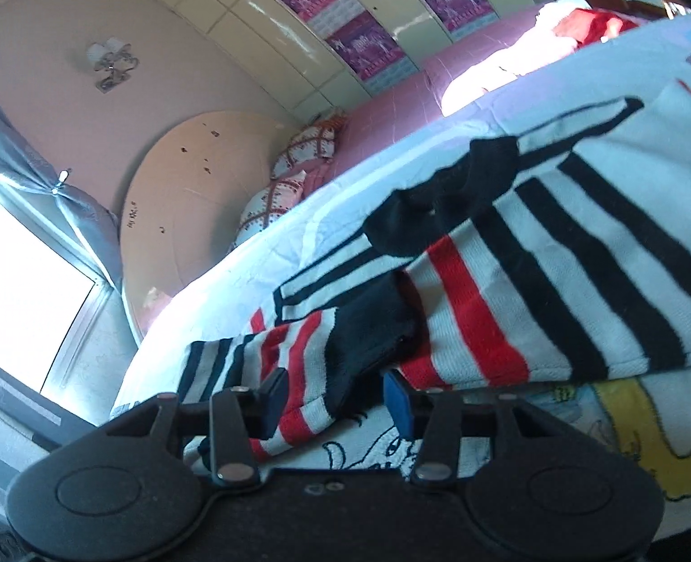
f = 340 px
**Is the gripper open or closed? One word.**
Open

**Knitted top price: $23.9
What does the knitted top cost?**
$23.9

**What's the range from the camera to the black cuff near (363, 333)?**
Approximately 0.21 m.

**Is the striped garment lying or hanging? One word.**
Lying

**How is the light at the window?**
Very bright, overexposed daylight

**How far off is the spot at pixel (212, 94) from whoever took this picture?**
Approximately 1.75 m.

